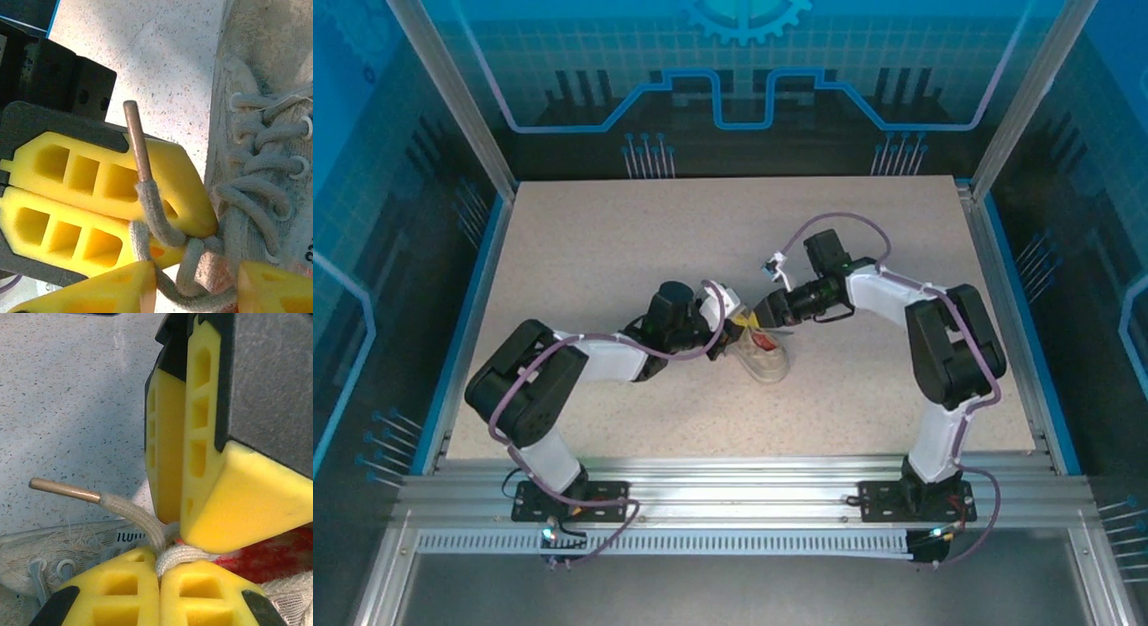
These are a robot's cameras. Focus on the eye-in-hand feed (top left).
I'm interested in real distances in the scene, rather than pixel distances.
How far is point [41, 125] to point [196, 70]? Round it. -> About 16 centimetres.
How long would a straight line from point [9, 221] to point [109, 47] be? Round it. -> About 31 centimetres.
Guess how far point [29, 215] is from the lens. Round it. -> About 11 centimetres.
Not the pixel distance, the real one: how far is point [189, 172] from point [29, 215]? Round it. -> About 5 centimetres.
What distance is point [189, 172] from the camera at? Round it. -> About 11 centimetres.
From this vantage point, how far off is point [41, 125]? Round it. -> About 10 centimetres.
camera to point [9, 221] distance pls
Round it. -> About 11 centimetres.
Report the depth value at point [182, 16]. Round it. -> About 27 centimetres.
